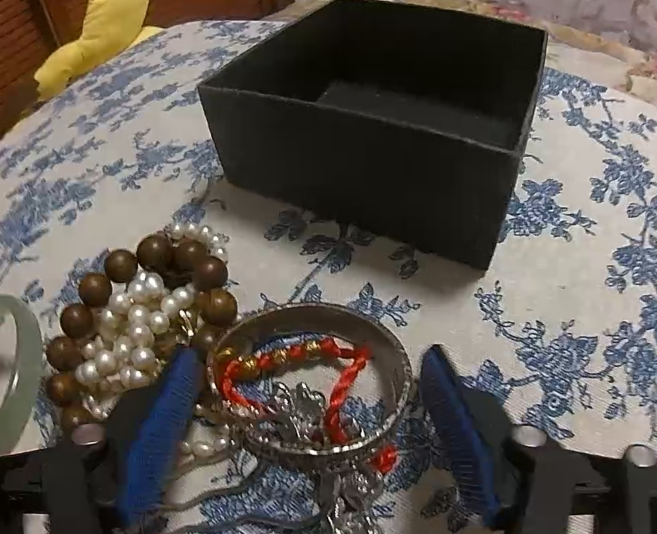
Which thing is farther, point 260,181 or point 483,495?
point 260,181

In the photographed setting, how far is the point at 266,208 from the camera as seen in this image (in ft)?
0.616

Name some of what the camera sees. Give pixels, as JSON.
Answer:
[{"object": "red cord bracelet", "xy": [297, 354]}]

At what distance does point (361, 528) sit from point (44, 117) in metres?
0.396

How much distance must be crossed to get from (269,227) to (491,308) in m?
0.099

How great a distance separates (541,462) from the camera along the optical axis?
67 mm

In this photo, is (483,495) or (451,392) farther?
(451,392)

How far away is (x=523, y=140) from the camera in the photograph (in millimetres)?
114

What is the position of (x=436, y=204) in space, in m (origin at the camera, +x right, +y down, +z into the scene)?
(0.037, -0.021, 0.139)

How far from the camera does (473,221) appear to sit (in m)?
0.135

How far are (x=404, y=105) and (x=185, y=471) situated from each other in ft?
0.724

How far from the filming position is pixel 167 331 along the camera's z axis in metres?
0.133

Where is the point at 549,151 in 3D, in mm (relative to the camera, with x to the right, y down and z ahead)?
(120, -61, 196)

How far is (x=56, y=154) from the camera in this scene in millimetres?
250

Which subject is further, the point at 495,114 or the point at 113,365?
the point at 495,114

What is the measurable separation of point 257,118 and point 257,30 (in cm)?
25.7

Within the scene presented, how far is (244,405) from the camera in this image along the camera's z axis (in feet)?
0.401

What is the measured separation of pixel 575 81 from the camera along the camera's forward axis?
24.0 cm
